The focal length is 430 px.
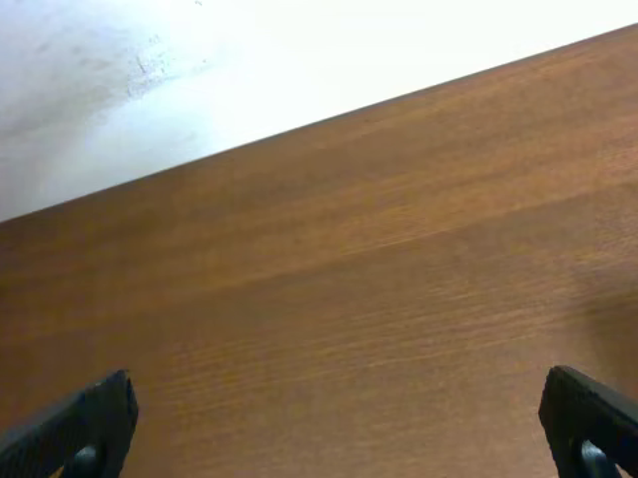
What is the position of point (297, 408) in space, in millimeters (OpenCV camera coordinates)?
(-19, 148, 377)

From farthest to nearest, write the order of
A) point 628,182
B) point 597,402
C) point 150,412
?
point 150,412 > point 628,182 > point 597,402

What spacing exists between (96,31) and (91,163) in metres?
0.180

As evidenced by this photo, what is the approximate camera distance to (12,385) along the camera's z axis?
46.3 centimetres

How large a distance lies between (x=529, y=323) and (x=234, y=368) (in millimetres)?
262

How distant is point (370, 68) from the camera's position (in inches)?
15.39

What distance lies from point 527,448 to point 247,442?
0.231m

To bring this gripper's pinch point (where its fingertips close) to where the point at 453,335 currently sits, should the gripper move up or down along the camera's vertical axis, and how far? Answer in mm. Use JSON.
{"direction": "down", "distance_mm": 47}

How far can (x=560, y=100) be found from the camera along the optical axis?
388 mm

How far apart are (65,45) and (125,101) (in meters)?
0.067

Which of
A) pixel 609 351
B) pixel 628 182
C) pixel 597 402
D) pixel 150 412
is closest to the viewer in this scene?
pixel 597 402

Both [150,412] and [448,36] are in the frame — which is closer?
[448,36]

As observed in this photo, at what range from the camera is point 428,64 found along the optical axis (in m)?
0.398

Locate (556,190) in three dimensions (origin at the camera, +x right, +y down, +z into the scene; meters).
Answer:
(0.209, -0.043, 0.368)

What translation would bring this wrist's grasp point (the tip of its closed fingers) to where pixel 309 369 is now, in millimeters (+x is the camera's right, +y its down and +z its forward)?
(-13, 82, 289)

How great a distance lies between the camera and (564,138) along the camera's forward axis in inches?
14.87

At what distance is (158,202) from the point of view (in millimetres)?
478

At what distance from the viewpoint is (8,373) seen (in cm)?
46.9

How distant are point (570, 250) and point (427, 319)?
134mm

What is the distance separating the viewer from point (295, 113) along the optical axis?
1.424 ft

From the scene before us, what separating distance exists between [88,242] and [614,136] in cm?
53.9

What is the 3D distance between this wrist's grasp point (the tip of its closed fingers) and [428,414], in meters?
0.288

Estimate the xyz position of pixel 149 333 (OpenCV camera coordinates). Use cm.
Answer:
(-16.8, 9.4, 43.6)

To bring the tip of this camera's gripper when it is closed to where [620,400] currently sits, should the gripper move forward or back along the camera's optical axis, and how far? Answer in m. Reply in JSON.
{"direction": "back", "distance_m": 0.024}

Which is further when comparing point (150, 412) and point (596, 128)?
point (150, 412)

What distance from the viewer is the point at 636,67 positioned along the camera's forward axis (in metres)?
0.378

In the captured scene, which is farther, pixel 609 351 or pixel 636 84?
pixel 636 84
